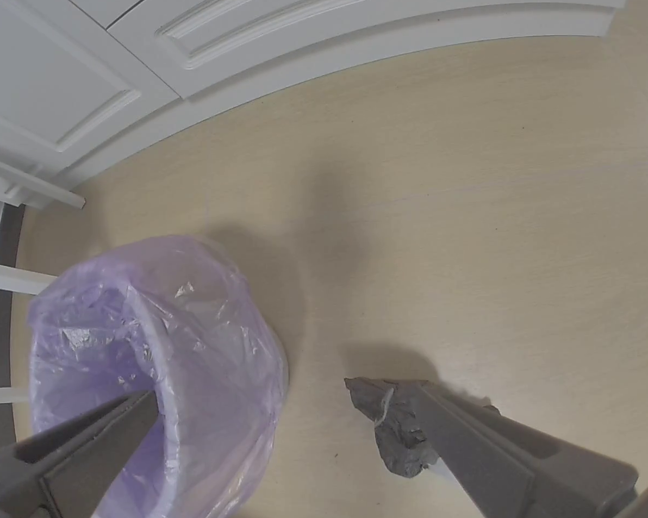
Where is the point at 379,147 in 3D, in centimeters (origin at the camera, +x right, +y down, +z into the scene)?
(8.3, -16.0, 39.2)

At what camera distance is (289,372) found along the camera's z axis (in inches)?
14.33

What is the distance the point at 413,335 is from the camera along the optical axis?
13.13 inches

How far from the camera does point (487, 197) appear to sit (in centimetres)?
34.0

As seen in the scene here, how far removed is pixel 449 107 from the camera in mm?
375

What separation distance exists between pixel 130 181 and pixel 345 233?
0.514 metres

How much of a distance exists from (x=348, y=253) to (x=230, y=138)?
30.8 centimetres

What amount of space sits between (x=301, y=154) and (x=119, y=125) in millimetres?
386

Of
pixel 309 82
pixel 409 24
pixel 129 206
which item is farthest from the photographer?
pixel 129 206

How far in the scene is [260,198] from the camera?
42.9cm

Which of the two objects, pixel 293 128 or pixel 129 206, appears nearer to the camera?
pixel 293 128

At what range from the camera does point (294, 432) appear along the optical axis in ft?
1.130

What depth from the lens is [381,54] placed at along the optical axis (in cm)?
40.6

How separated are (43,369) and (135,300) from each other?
0.186 meters

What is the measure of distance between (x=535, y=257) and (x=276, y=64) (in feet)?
1.534

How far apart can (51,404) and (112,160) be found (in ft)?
1.974

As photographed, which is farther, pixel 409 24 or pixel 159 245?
pixel 409 24

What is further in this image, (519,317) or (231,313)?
(519,317)

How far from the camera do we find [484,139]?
0.353 m

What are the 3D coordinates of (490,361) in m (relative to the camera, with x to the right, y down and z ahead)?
(0.199, 0.118, 0.304)

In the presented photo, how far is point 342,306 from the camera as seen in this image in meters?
0.363

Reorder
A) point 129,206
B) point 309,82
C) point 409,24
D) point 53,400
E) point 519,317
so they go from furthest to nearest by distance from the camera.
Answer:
point 129,206, point 309,82, point 409,24, point 519,317, point 53,400

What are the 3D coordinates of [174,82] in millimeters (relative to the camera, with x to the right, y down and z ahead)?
(-241, -298, 380)
